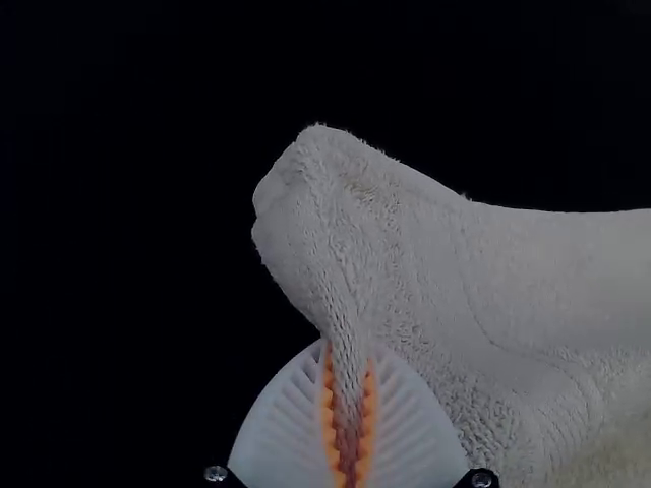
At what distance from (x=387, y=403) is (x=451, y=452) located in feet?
0.06

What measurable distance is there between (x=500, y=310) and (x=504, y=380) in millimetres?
21

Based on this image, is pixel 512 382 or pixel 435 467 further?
pixel 512 382

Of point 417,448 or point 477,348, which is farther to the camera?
point 477,348

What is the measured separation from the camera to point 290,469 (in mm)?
94

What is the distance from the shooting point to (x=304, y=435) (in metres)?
0.10

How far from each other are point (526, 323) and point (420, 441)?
0.240 ft

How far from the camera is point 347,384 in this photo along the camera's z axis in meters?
0.12

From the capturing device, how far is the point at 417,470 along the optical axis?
94 millimetres

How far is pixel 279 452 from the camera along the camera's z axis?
0.10m

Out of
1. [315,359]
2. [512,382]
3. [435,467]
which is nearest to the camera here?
[435,467]

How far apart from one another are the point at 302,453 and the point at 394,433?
18 mm

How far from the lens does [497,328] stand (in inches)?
6.26

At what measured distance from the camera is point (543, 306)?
0.16 metres

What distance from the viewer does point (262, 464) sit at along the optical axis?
0.308 feet

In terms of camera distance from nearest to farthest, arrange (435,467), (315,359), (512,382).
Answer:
(435,467)
(315,359)
(512,382)

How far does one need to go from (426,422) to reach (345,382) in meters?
0.02

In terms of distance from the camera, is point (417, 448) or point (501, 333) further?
point (501, 333)

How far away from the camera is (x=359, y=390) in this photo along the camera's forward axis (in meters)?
0.12

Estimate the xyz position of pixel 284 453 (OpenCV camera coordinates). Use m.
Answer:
(-0.013, 0.037, 0.096)

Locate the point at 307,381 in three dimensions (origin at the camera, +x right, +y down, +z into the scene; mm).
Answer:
(-10, 26, 113)

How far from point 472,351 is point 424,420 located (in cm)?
5.4

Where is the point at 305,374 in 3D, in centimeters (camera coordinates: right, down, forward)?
(-1.0, 2.5, 11.5)
